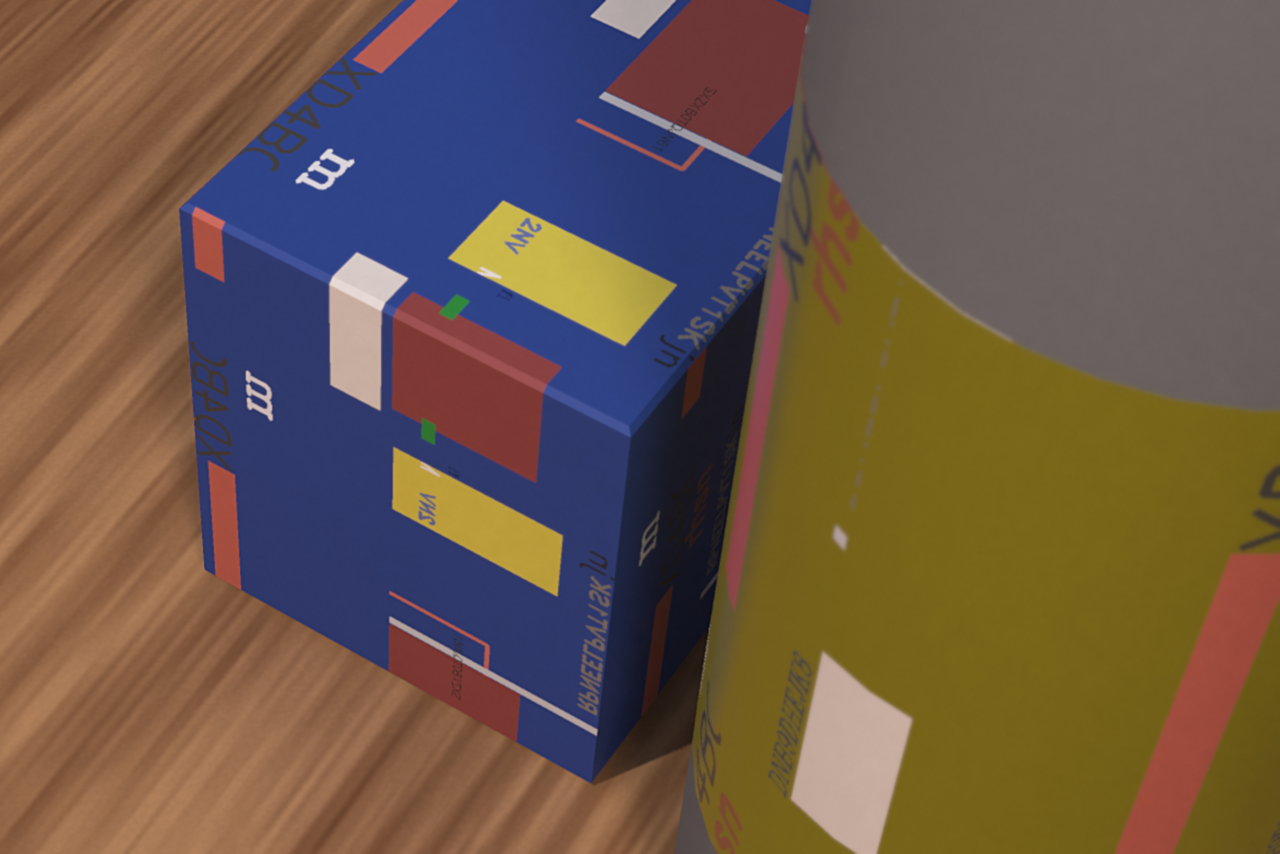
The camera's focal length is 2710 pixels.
Operator: Tell me the distance from the viewpoint to the box at 496,346. Answer in m. A rough figure will do. Just the number.
Robot: 0.33
Operator: How much distance separates the camera from the point at 759,495? Answer in m. A rough figure will do. Just the number.
Robot: 0.28
Operator: Please report the distance between the lens and the point at 1236,51. Answer in m. A rough figure will do. Just the number.
Robot: 0.20
Operator: what is distance of the point at 397,584 to the camera
Answer in m. A rough figure will do. Just the number.
Robot: 0.37
Operator: Calculate the distance from the box at 496,346 to the point at 597,531. Answer in m. A rough figure will do. Just the number.
Robot: 0.03
Operator: Estimate depth: the point at 656,190. Answer in m. A rough figure will do. Just the number.
Robot: 0.35
